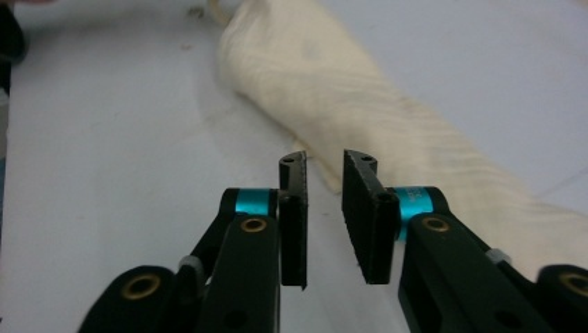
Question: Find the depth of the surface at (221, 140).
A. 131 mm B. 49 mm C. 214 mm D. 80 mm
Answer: C. 214 mm

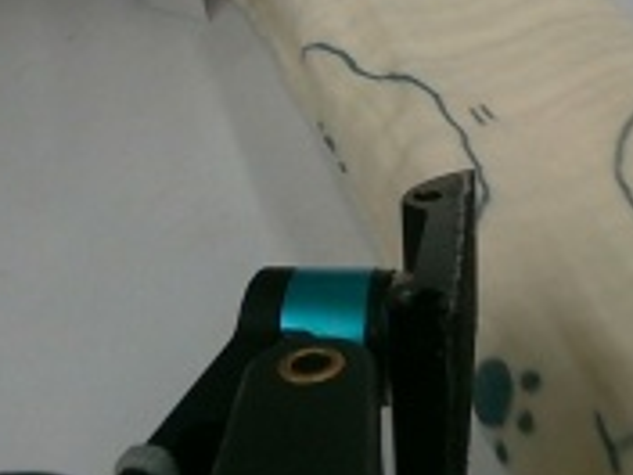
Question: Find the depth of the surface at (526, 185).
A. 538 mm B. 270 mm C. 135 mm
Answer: C. 135 mm

